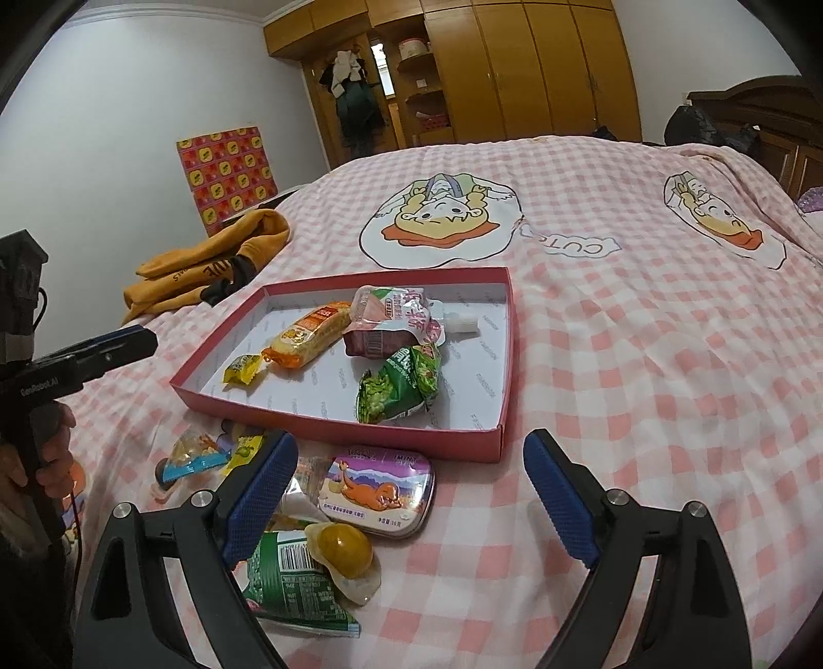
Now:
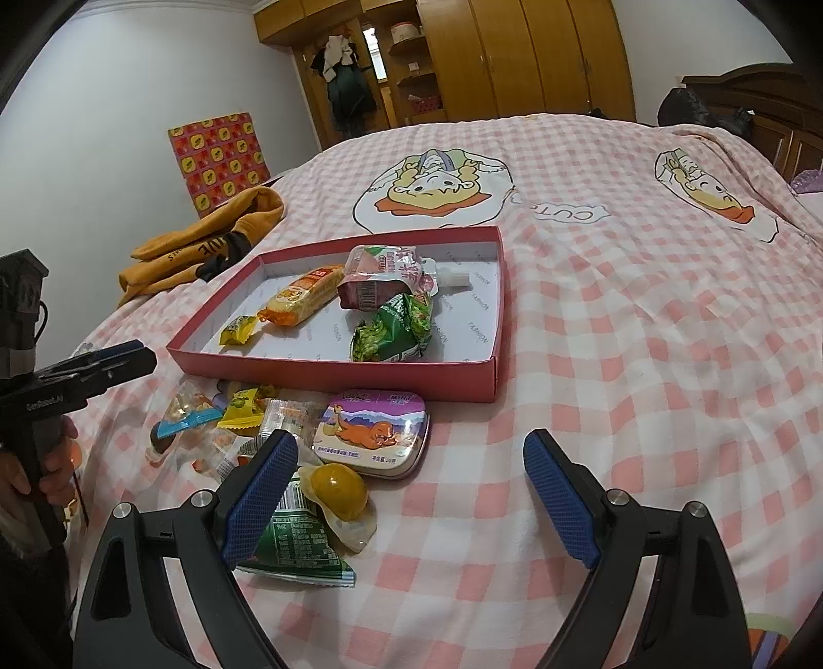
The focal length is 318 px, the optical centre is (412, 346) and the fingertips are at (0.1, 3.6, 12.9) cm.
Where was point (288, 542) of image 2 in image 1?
[297, 600]
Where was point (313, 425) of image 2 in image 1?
[319, 479]
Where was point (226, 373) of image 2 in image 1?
[230, 416]
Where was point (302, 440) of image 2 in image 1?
[308, 496]
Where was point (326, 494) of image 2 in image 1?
[333, 554]
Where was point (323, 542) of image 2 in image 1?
[330, 599]
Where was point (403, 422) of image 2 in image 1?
[408, 485]
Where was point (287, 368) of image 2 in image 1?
[292, 421]
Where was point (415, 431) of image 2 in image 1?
[420, 494]
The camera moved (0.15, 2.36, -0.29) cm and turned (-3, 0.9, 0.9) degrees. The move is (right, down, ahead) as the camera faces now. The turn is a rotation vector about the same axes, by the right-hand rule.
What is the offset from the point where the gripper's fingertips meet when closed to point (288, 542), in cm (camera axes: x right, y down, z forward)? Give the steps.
In image 1: (297, 600)
Lens distortion: too large to triangulate
Estimated depth ≈ 10.3 cm
Right of the camera ≈ -5.0 cm
Down from the camera ≈ 7.9 cm
Offset = (right, down, depth) - fingertips = (-5.0, 7.9, 10.3) - (0.1, 3.6, 12.9) = (-5.1, 4.3, -2.6) cm
Is that point where the fingertips would close? no
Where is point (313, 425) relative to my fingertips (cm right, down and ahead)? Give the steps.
In image 1: (319, 479)
Lens distortion: too large to triangulate
Estimated depth ≈ 16.5 cm
Right of the camera ≈ -5.4 cm
Down from the camera ≈ 4.4 cm
Offset = (right, down, depth) - fingertips = (-5.4, 4.4, 16.5) - (0.1, 3.6, 12.9) = (-5.5, 0.8, 3.6) cm
Is that point where the fingertips would close? no
